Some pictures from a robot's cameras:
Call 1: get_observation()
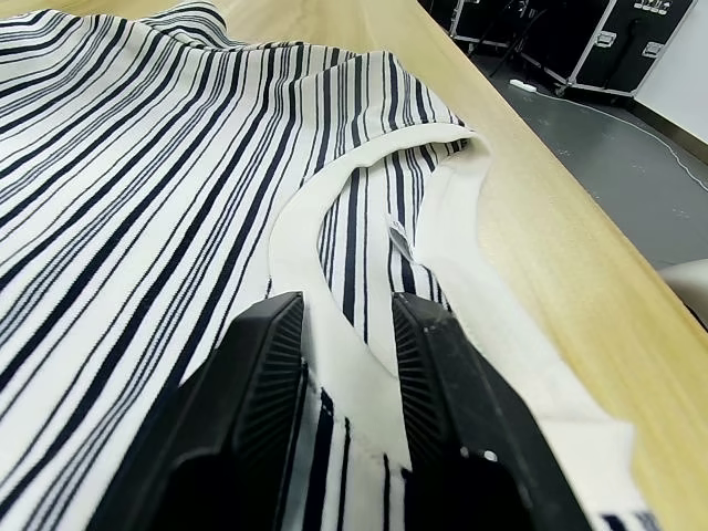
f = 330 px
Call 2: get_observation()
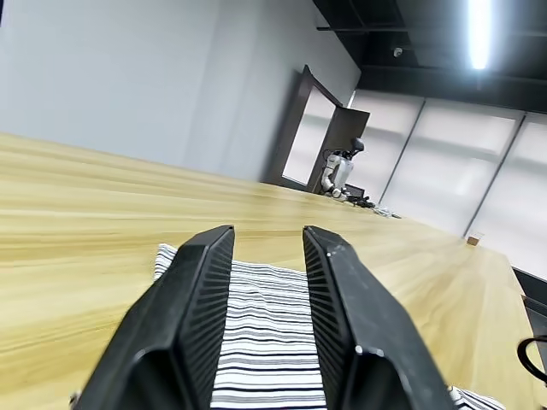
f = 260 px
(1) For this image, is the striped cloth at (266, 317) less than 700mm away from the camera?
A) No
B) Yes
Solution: B
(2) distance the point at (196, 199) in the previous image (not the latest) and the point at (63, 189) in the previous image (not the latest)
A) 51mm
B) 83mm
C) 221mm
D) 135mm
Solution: A
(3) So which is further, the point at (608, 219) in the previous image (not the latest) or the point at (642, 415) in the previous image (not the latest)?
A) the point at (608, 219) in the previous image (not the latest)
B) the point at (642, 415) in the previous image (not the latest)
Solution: A
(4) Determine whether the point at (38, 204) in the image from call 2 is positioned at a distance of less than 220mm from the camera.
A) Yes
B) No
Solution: B
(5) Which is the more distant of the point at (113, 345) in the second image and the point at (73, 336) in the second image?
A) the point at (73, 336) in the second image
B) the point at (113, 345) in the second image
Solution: A
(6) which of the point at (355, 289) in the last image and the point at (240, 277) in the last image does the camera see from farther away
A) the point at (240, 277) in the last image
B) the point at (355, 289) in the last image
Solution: A
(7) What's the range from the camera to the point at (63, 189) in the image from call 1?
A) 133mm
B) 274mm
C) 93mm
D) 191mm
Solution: A
